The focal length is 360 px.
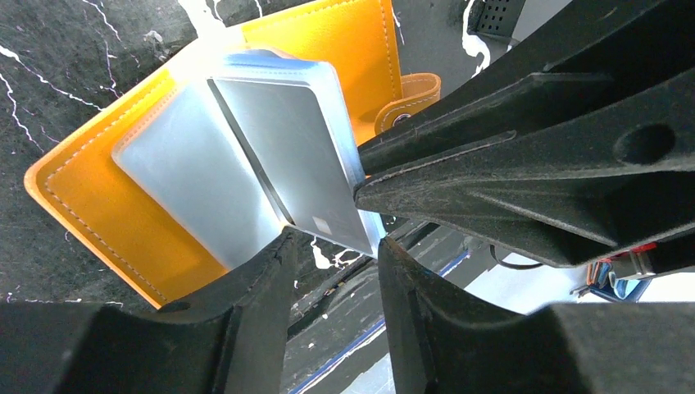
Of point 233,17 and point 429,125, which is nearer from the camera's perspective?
point 429,125

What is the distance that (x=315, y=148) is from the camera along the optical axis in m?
0.120

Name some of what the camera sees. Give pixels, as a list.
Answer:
- clear sleeves [279, 157]

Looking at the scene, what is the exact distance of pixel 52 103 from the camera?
0.122 m

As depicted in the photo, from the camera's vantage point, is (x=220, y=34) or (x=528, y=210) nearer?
(x=528, y=210)

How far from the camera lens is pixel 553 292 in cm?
60.8

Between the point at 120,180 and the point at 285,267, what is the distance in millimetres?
58

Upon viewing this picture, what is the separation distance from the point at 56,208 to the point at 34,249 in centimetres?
7.5

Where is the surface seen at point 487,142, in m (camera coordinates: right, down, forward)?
(0.043, -0.017, 0.103)

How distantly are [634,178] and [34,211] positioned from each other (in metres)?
0.203

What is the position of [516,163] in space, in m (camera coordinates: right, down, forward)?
(0.044, -0.009, 0.089)

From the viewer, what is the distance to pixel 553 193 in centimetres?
10.6

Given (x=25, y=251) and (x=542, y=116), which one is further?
(x=25, y=251)

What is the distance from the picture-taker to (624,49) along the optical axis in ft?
0.275

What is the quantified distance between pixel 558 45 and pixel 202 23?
122 mm

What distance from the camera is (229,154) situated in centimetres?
13.6

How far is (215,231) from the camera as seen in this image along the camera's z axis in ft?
0.427

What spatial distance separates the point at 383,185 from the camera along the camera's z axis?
11.6cm
